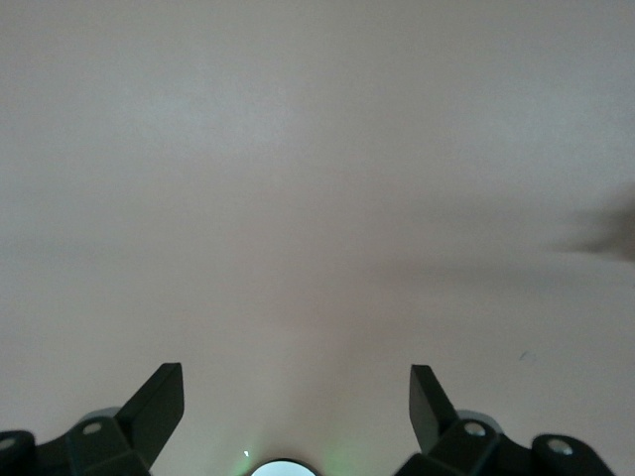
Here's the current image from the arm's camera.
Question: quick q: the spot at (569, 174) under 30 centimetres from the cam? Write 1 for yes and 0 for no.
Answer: 0

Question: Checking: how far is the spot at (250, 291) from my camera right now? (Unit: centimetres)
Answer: 64.0

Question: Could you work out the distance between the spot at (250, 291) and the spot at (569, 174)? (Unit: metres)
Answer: 0.523

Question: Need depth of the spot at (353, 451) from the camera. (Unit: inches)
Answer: 27.3

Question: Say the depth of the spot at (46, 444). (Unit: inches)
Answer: 4.1

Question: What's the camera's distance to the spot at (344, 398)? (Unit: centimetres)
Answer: 67.2

